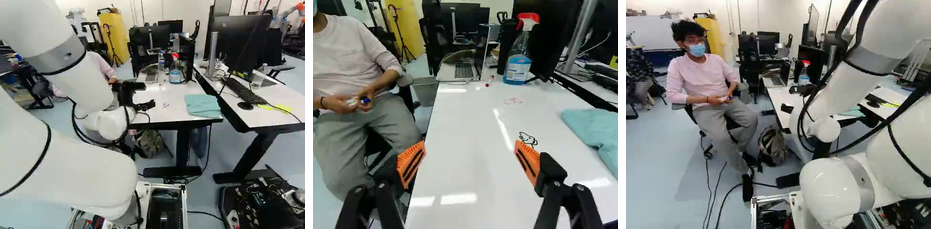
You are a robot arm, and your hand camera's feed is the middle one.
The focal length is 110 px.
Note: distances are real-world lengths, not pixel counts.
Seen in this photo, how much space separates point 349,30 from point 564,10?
859mm

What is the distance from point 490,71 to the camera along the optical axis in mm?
700

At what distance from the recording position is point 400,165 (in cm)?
12.4

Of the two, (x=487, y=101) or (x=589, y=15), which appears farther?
(x=589, y=15)

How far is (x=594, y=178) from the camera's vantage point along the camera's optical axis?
8.68 inches

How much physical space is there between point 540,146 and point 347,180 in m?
0.665

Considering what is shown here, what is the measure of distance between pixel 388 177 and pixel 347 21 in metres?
0.769

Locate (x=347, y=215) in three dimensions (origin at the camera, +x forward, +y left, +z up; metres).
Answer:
(0.079, 0.091, -0.071)

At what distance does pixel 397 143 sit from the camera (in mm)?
517

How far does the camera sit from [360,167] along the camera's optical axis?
472 millimetres

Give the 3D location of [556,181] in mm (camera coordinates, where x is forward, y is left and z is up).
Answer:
(103, -80, -57)

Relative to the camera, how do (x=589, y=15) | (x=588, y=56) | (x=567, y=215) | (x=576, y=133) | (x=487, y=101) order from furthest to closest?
(x=588, y=56) → (x=589, y=15) → (x=487, y=101) → (x=576, y=133) → (x=567, y=215)

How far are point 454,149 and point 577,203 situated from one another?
0.211 meters

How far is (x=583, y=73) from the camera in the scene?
665mm

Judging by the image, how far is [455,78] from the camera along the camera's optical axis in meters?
0.566

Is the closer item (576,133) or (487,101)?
(576,133)

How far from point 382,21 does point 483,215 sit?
140.69 inches

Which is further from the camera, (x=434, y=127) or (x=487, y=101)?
(x=487, y=101)

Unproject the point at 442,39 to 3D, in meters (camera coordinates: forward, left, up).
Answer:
(1.185, 0.289, 0.834)

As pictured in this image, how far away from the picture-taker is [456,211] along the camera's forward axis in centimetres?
17.3

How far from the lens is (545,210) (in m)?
0.085

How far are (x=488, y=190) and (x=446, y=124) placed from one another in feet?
0.645

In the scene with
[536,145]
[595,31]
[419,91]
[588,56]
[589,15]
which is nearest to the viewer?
[536,145]
